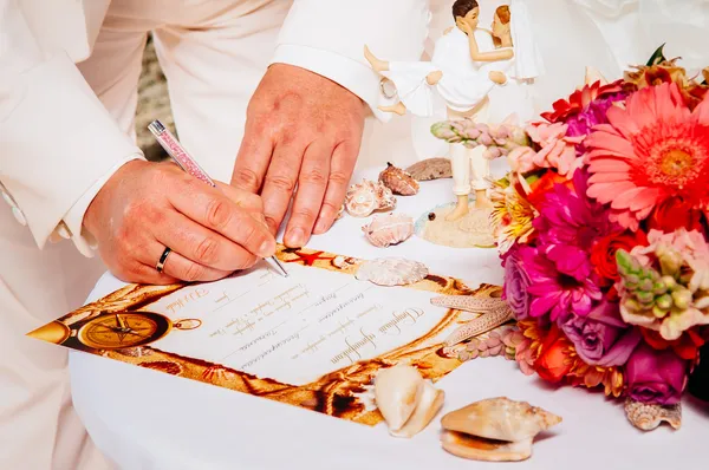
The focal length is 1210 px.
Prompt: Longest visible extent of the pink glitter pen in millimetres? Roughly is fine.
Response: I'd guess 158 millimeters.

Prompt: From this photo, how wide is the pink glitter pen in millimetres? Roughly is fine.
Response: Around 12 millimeters across.

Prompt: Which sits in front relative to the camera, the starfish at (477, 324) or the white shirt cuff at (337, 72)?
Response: It's the starfish.

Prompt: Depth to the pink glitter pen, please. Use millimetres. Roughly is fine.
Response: The camera is 940 millimeters from the pink glitter pen.

